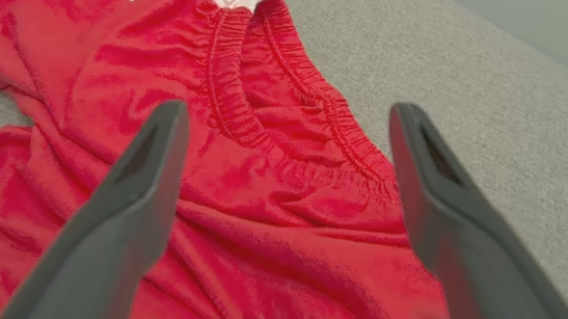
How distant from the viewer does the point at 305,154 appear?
0.813 ft

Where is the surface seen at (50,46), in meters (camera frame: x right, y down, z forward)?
(-0.113, -0.055, 0.236)

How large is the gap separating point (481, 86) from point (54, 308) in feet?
1.056

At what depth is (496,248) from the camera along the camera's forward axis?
0.074 metres

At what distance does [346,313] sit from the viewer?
0.174 m

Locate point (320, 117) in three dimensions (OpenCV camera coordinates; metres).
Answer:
(0.019, -0.022, 0.265)

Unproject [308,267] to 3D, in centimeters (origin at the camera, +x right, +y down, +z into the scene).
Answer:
(0.8, 3.5, 17.6)

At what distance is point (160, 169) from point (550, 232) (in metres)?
0.254

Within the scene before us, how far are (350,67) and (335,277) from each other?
169 mm

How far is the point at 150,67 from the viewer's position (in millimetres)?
239

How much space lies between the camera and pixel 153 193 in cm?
8.4

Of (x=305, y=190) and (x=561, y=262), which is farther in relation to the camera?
(x=561, y=262)

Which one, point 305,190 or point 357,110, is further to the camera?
point 357,110

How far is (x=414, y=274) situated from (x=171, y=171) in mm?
111

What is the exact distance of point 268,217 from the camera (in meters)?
0.194

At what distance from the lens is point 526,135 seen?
12.56 inches

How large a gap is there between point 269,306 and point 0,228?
105 mm

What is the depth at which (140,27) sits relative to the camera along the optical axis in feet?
0.809

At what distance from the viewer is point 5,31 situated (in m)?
0.250

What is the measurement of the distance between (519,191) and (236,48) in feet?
0.576
